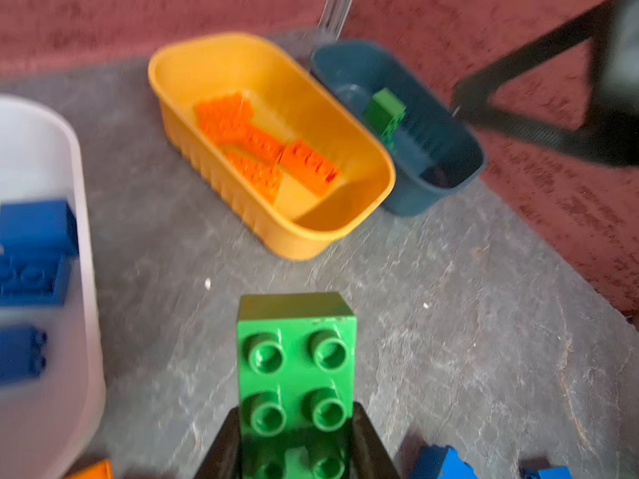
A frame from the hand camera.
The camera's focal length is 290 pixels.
If the photo were rotated 360 degrees, which side would the dark teal tub near [439, 156] end up on, right or left? right
If a flash went off at the camera, which object would its light reach last, the orange brick near [310, 167] or the green brick near [295, 330]? the orange brick
To get the yellow container near [203, 69] out of the picture by the longest sideways route, do I slide it right or left? right
When a scanner sweeps this picture from top to bottom, does it reach the orange brick near [310, 167] earlier than the green brick near [295, 330]? yes
